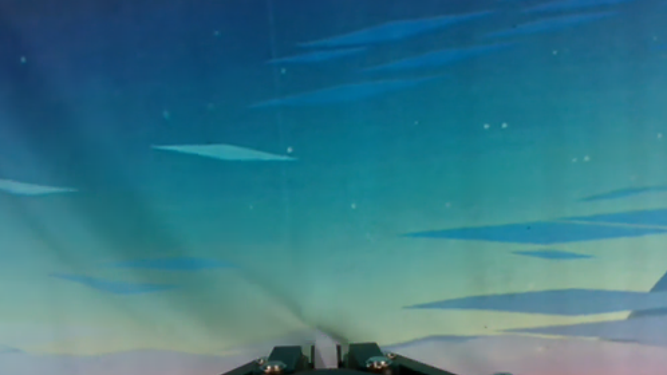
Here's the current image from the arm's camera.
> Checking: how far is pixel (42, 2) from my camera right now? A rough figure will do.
Around 27 cm.
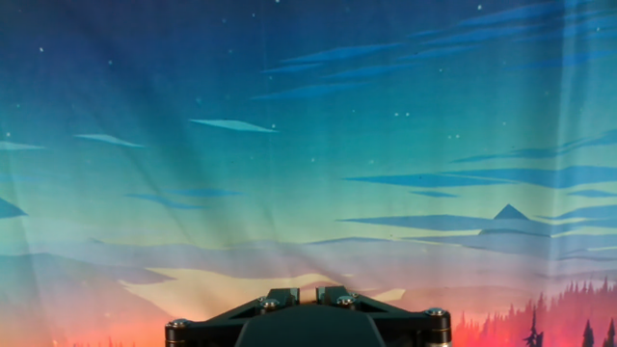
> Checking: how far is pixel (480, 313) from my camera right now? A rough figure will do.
Around 37 cm.
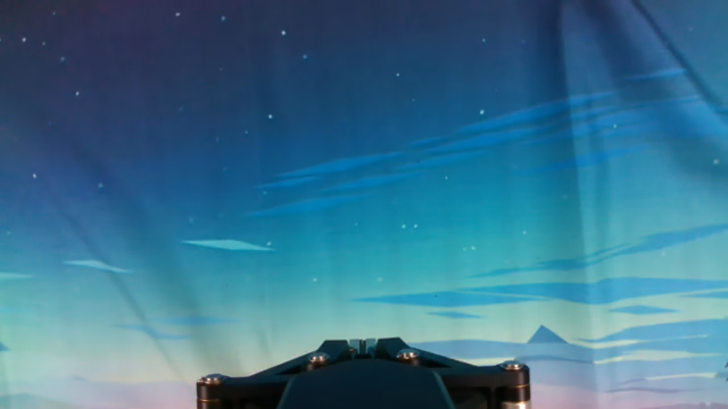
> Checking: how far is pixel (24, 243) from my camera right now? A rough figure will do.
Around 37 cm.
